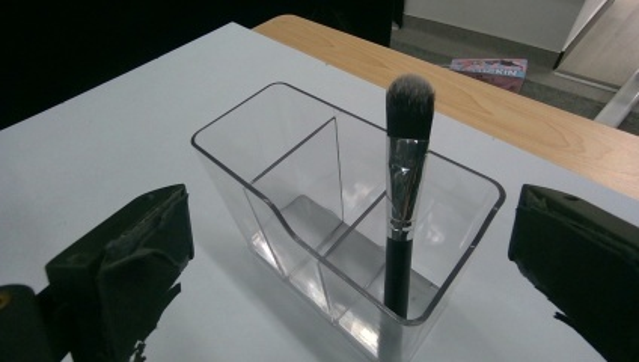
<question>Hey, how wide's the silver ferrule (cm)?</question>
<answer>About 1.3 centimetres.</answer>
<question>What's your best estimate of how long the silver ferrule is (cm)?</question>
<answer>About 4.4 centimetres.</answer>
<question>Of the two, the organizer and the silver ferrule, which is closest to the camera?</question>
<answer>The silver ferrule.</answer>
